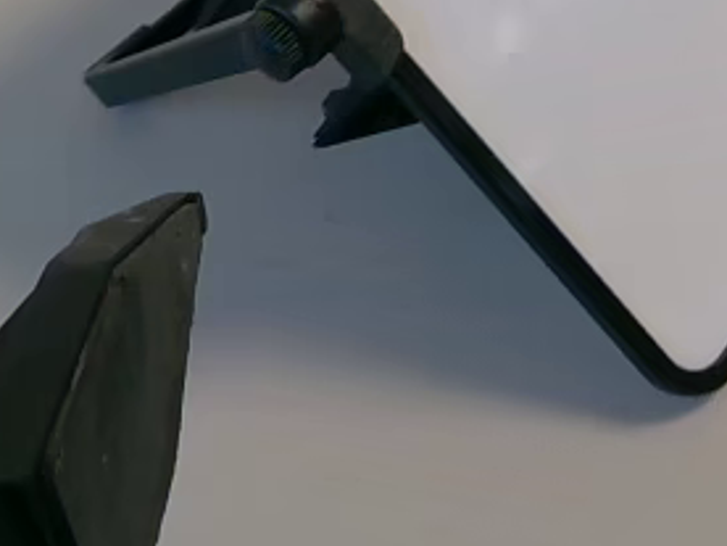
The camera is separated from the point at (243, 40) by 69 millimetres.
The camera is separated from the point at (520, 288) by 94 millimetres.
The camera is separated from the point at (612, 378) by 89 millimetres.
The camera is separated from the point at (720, 510) by 83 millimetres.
